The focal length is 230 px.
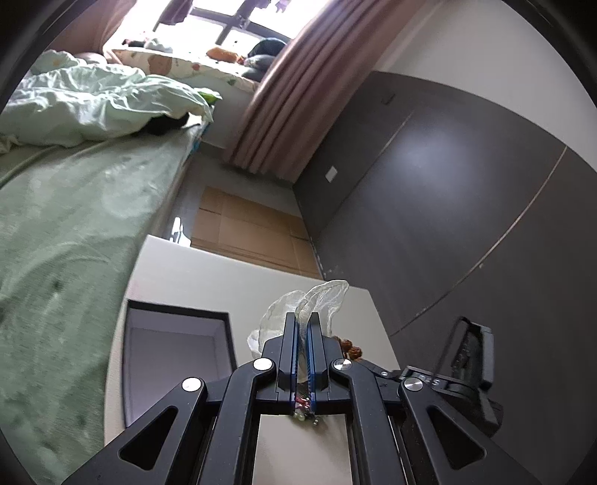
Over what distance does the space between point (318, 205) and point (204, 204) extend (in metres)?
0.683

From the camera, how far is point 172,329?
208mm

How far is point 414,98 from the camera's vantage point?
846 mm

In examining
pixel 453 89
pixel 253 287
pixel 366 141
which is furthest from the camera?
pixel 366 141

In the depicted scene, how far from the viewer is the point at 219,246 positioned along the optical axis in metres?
0.978

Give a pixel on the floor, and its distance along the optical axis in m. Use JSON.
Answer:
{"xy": [214, 169], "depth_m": 1.388}

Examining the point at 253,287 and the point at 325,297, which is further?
the point at 253,287

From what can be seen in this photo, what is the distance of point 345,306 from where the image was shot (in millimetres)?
408

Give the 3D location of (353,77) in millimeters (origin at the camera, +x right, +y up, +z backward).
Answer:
(355, 1230, -1160)

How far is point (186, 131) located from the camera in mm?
601

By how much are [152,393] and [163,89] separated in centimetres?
74.2

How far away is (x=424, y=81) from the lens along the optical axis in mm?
792

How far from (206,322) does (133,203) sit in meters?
0.266

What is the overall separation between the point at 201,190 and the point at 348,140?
92.6 centimetres

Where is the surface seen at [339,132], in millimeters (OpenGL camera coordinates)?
(264, 856, -1365)

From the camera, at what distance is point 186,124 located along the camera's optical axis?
0.598 metres

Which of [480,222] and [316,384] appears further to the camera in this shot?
[480,222]

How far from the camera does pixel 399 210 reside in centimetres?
85.9
